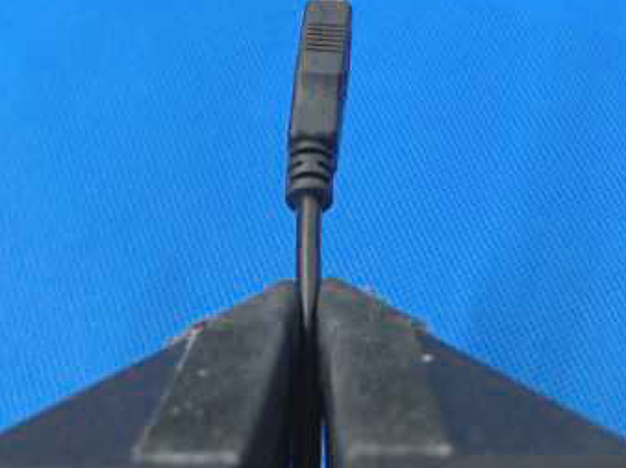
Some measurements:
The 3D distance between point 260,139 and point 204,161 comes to 0.013 m.
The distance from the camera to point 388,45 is 0.275 m.
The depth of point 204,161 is 0.257 m.
